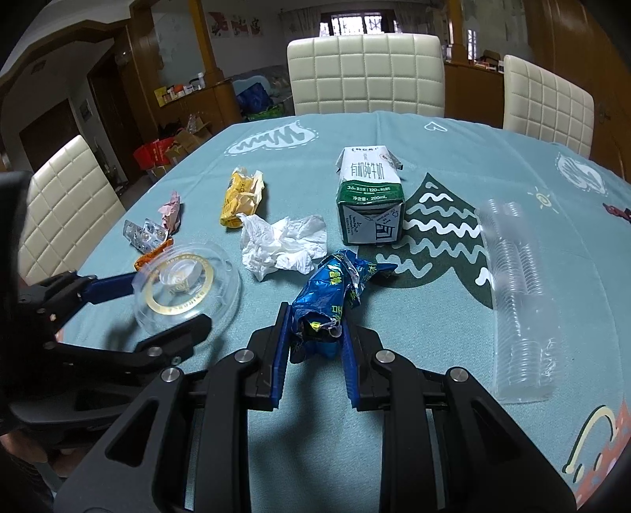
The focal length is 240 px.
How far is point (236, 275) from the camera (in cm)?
17.7
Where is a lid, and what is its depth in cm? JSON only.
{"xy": [191, 280], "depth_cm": 15.9}
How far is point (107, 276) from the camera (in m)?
0.206
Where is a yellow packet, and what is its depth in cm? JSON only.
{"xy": [244, 193], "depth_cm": 21.8}
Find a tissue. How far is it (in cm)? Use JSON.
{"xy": [288, 244], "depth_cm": 16.1}
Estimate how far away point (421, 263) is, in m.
0.160
